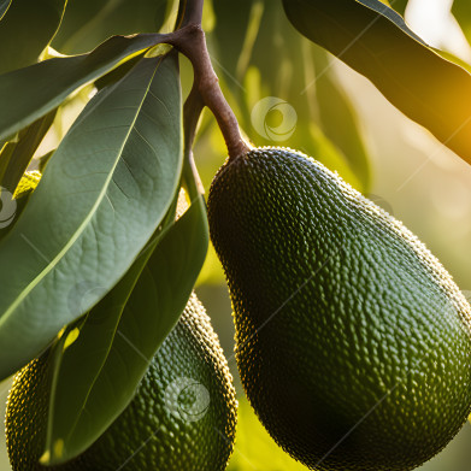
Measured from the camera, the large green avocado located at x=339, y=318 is 40.6 centimeters away.
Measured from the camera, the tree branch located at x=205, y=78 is 43.8 centimeters away.
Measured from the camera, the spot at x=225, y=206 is 43.7 centimeters away.
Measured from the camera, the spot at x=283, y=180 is 42.9 centimeters away.
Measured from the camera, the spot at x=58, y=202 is 35.6 centimeters away.
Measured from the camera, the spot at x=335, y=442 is 41.2 centimeters away.
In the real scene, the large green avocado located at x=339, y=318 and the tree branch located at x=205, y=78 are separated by 9.3 centimeters, point to point.
